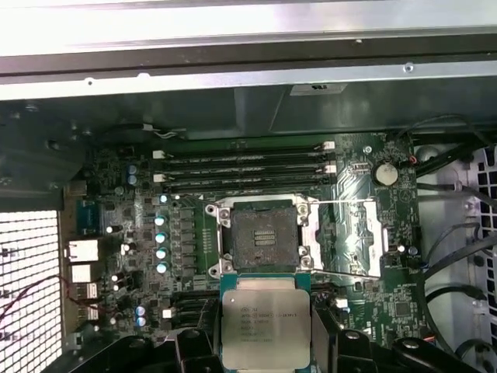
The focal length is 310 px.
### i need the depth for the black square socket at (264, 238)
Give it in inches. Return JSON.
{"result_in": 10.8}

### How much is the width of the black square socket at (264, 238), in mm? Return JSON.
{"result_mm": 57}

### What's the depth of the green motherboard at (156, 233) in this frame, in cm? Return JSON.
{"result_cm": 27.5}

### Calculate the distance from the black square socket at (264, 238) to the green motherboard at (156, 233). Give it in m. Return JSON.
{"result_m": 0.097}

